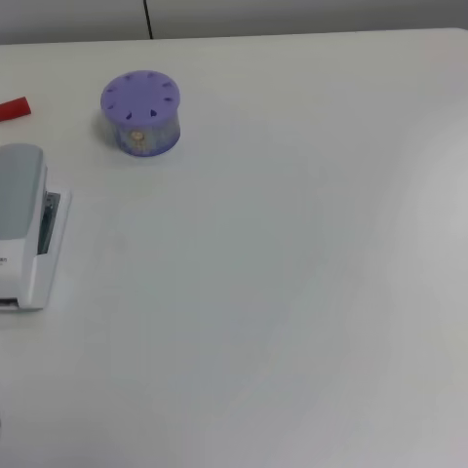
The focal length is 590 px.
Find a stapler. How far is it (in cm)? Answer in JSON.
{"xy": [25, 212], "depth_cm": 46.8}
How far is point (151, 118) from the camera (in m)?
0.55
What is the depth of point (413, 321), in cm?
47.1
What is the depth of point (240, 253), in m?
0.52
